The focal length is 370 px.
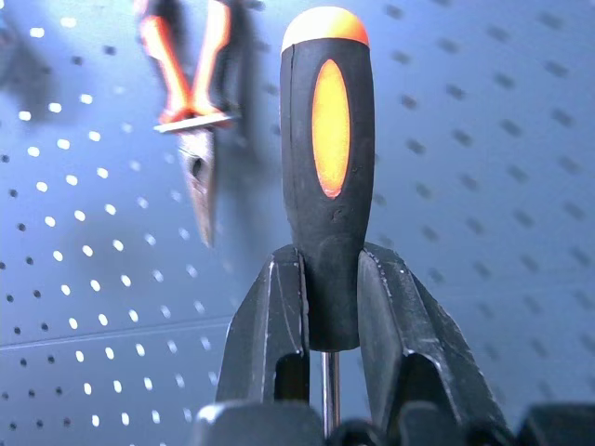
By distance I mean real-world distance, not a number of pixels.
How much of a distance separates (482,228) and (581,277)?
0.07 meters

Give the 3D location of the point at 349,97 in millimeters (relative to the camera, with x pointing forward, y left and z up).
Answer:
(89, -12, 31)

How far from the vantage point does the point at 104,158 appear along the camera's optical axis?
0.850 ft

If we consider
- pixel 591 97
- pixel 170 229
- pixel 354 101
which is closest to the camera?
pixel 354 101

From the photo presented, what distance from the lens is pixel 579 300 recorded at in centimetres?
22.8

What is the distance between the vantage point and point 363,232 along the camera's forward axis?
0.09 metres

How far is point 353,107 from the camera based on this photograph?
0.09m

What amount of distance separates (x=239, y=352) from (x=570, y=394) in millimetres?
275

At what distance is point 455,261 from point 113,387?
11.27 inches

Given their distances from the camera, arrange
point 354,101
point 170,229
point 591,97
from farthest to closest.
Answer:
point 170,229 > point 591,97 > point 354,101

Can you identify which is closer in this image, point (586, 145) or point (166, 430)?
point (586, 145)

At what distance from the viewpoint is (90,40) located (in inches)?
9.54

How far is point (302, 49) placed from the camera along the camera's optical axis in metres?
0.09

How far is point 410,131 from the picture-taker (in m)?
0.22

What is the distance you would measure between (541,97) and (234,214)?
7.87 inches

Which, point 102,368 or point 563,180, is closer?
point 563,180

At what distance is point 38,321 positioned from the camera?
30.5cm

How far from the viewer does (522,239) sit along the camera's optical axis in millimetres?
226

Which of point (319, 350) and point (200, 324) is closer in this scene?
point (319, 350)

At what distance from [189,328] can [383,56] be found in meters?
0.23

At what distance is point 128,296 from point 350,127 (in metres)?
0.25

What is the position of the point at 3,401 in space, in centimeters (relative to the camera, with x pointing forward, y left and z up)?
(33.1, 26.9, -16.1)

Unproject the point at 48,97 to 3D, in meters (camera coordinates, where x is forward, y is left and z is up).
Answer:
(0.257, 0.178, 0.092)
